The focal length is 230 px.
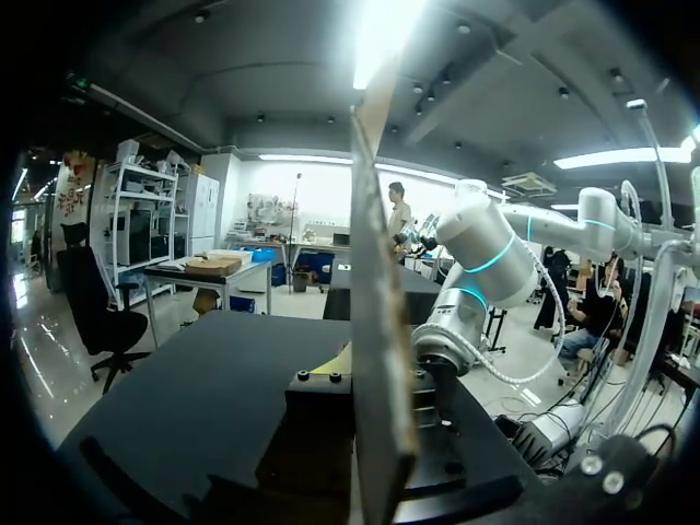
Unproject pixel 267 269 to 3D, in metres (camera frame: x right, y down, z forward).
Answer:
(-0.930, -0.006, 2.186)

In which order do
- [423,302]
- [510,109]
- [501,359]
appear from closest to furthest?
[423,302], [501,359], [510,109]

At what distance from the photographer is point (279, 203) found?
4.544 metres

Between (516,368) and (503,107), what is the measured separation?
3459mm

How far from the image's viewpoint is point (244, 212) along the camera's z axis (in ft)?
14.500

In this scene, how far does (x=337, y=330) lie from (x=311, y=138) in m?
4.651

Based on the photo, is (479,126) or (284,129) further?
(284,129)

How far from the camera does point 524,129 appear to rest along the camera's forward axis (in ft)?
8.520

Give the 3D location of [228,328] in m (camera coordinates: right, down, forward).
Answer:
(-0.375, 0.166, 0.562)

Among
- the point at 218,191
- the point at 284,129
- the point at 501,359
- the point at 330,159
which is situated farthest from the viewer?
the point at 330,159

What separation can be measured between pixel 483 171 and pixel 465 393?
5683 millimetres

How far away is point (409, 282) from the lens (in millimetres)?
1452

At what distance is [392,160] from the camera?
4.390 m

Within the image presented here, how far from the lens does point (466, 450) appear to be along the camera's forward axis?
236 mm

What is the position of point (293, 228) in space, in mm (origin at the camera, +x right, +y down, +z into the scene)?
(-1404, -894, 4688)

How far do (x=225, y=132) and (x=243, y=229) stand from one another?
7.187 feet

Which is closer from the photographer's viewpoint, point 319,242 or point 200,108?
point 200,108

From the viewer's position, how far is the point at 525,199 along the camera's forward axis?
175.49 inches

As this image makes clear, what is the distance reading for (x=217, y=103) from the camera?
105.83 inches

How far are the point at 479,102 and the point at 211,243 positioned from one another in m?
5.170

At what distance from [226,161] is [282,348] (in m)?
4.686

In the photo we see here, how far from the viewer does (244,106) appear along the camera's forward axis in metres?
3.034

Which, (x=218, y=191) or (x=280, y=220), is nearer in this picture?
(x=218, y=191)
